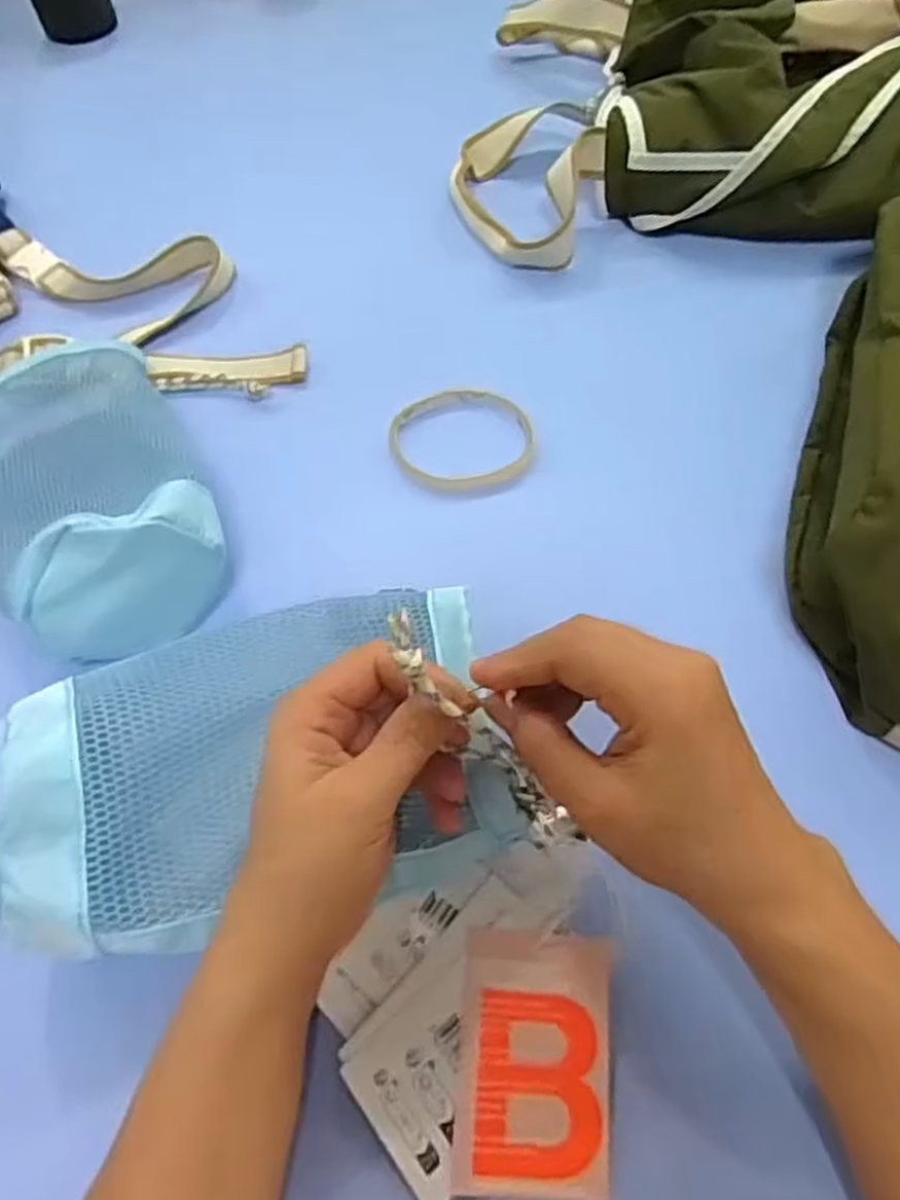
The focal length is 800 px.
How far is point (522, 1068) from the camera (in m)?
0.294
